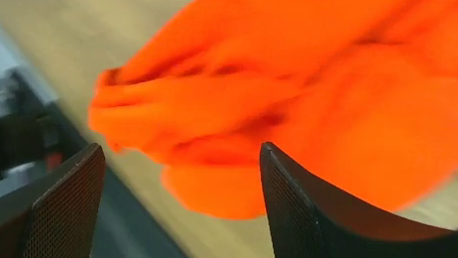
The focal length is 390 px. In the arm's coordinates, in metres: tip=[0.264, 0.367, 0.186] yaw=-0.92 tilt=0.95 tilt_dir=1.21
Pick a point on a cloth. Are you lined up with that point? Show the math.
Cloth: pixel (350, 48)
Spot straight below the gripper: (319, 106)
Gap right in the image ≈ 0.019 m
Gap up in the image ≈ 0.040 m
Image right, in the arm's axes = (cos(yaw), sin(yaw)) = (cos(-0.92), sin(-0.92)) = (0.606, -0.796)
Image up, in the arm's axes = (-sin(yaw), cos(yaw)) = (0.796, 0.606)
Move = gap right · image right + gap up · image up = 0.019 · (0.606, -0.796) + 0.040 · (0.796, 0.606) = (0.043, 0.009) m
Goal = tip + move = (0.264, 0.367) + (0.043, 0.009) = (0.307, 0.376) m
Length of the move = √(0.043² + 0.009²) = 0.044 m
Lined up (within 0.02 m)? 0.044 ≥ 0.02, so no
